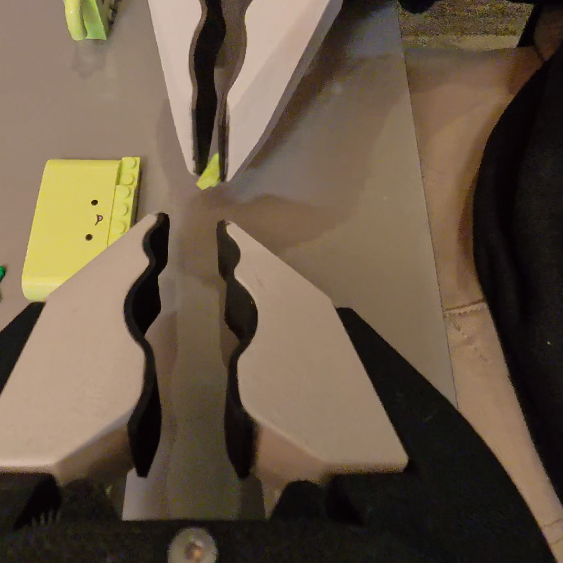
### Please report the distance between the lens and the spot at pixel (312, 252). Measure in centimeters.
17.6 cm

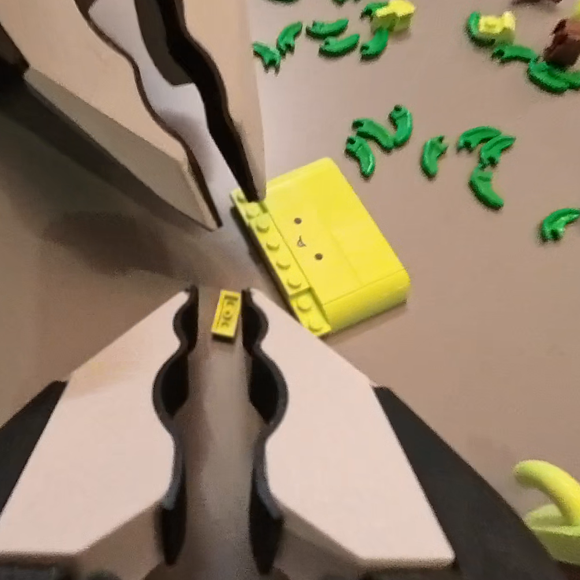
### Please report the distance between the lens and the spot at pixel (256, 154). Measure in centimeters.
14.6 cm

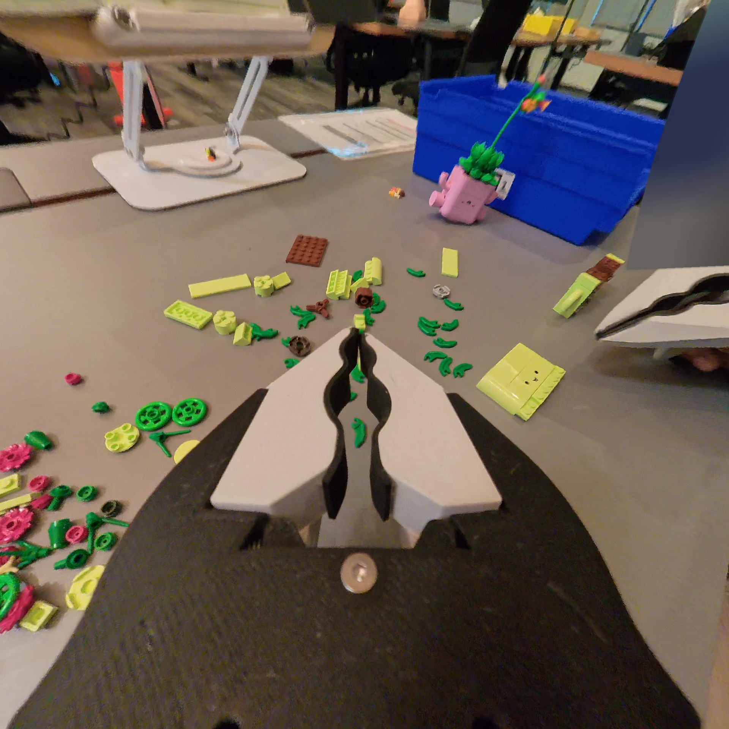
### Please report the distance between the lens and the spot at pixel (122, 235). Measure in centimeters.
29.6 cm

